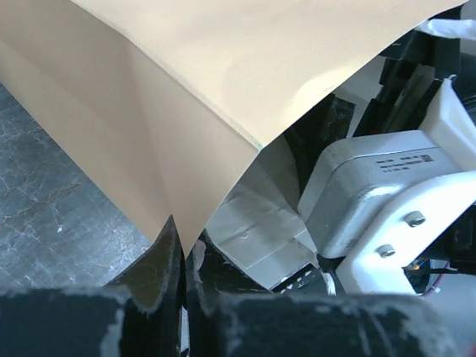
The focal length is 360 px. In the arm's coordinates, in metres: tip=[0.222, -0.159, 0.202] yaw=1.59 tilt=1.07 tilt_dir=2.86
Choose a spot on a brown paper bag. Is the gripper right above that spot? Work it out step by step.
Brown paper bag: at (206, 73)
Going straight down, the gripper lands at: (80, 219)
Offset right in the image: about -0.019 m, after correcting for the viewing angle (in raw pixels, the point is right of the landing spot)
Offset up in the image: about 0.041 m
Image right, in the arm's axes = (cos(yaw), sin(yaw)) = (cos(1.59), sin(1.59)) = (-0.019, 1.000)
Image up, in the arm's axes = (-sin(yaw), cos(yaw)) = (-1.000, -0.019)
Move = offset right * image right + offset up * image up = -0.019 * (-0.019, 1.000) + 0.041 * (-1.000, -0.019) = (-0.041, -0.020) m
New position = tip + move = (0.222, -0.159) + (-0.041, -0.020) = (0.181, -0.179) m
Distance to move = sqrt((-0.041)^2 + (-0.020)^2) = 0.046 m
Lined up (within 0.02 m)? 0.046 >= 0.02, so no
